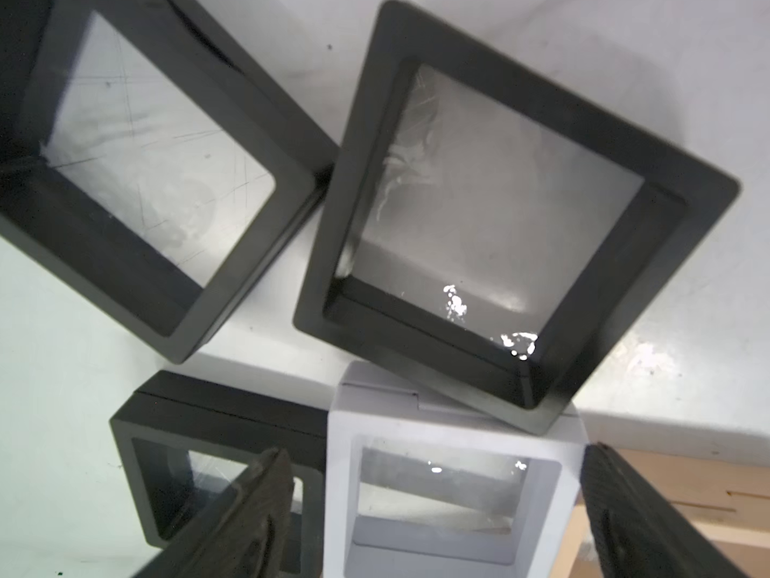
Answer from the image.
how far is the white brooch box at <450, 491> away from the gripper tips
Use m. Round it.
0.04 meters
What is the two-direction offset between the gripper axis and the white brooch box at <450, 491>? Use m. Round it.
right 0.01 meters and down 0.04 meters
